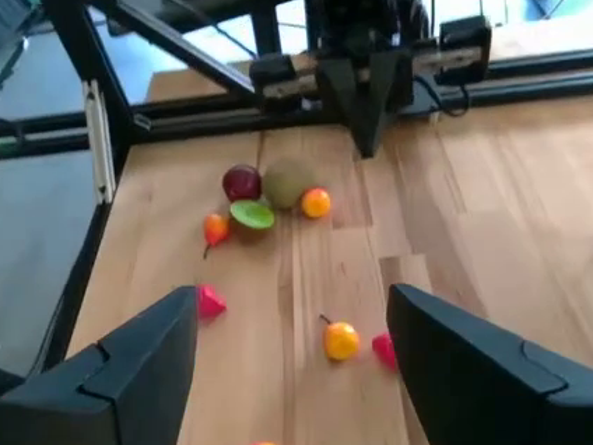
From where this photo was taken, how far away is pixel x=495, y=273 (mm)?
447
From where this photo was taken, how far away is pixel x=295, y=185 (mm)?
500
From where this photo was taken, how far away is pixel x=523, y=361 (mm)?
70
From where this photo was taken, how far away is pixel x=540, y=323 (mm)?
412
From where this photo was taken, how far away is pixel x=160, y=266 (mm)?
490
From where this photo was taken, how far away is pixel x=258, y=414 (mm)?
381
